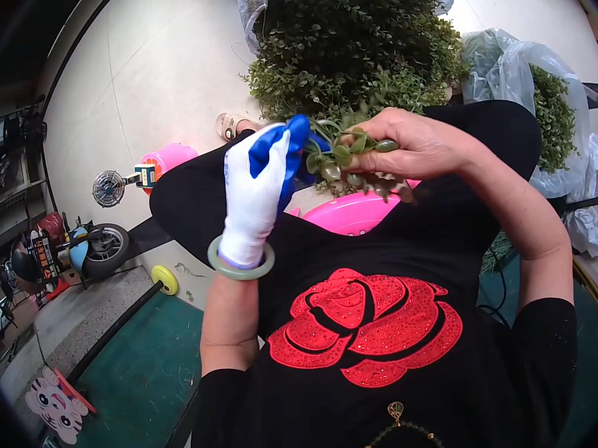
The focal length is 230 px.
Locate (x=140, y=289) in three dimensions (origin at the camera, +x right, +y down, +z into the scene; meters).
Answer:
(-0.958, 0.398, 1.093)

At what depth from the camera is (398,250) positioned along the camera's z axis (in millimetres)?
352

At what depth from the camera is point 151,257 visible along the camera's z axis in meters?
1.12

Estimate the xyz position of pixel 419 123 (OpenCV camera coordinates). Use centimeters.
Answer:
(9.8, -8.2, 15.5)

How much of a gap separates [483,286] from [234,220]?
916mm

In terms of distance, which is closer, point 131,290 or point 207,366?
point 207,366

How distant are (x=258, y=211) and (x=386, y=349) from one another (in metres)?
0.17

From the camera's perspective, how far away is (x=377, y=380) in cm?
15.9

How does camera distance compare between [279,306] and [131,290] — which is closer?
[279,306]

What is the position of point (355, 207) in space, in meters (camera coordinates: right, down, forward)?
(0.113, -0.033, 0.449)

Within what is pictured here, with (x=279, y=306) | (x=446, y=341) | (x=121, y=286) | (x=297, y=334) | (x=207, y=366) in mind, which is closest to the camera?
(x=446, y=341)

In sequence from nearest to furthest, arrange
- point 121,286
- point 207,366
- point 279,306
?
point 207,366 → point 279,306 → point 121,286

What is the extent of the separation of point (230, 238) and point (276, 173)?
0.08m

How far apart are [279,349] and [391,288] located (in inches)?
5.10

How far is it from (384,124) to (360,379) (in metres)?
0.22

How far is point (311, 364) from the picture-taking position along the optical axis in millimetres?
175

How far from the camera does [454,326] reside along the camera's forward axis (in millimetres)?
153

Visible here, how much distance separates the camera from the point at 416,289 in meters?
0.21

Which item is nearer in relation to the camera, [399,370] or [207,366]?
[399,370]

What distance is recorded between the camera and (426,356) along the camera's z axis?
5.87 inches

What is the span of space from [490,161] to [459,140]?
0.04 m

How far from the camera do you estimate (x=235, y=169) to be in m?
0.19

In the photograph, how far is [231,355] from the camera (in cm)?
25.1
